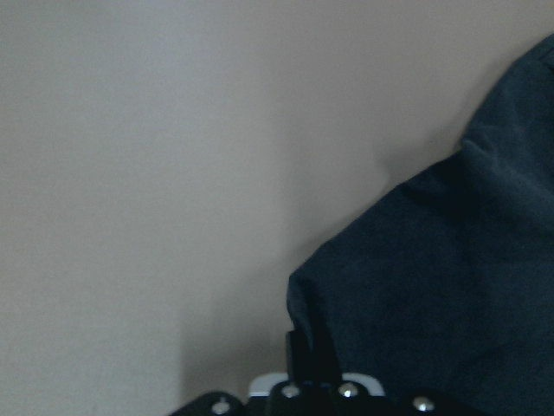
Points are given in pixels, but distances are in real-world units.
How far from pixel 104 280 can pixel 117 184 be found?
0.140 feet

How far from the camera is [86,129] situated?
18.7 centimetres

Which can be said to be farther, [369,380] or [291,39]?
[291,39]

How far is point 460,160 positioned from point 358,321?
0.098 m

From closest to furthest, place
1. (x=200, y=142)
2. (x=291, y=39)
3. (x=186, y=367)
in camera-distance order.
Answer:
(x=186, y=367)
(x=200, y=142)
(x=291, y=39)

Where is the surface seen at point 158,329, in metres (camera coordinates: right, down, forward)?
(-0.050, 0.050, 0.169)

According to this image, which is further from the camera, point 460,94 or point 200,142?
point 460,94

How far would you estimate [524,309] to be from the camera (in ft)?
0.623

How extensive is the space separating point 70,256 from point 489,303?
7.51 inches

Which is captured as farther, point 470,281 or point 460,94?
point 460,94

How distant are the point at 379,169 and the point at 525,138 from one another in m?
0.089

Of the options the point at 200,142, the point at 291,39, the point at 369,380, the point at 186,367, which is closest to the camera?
the point at 369,380

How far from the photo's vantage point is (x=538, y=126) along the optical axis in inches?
8.83

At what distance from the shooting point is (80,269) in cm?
17.2

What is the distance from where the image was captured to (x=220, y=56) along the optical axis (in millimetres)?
209

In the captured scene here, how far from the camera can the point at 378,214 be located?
0.201 m

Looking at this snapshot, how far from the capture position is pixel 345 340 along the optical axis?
0.584 feet

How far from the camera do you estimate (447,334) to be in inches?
7.28

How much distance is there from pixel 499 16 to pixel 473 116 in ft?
0.259

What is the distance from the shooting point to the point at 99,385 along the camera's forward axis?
0.164 meters

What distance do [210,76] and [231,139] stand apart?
1.49 inches

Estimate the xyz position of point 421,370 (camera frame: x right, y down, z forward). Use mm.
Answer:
(64, 72, 180)

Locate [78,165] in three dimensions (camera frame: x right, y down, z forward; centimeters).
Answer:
(-9.0, -2.0, 18.2)
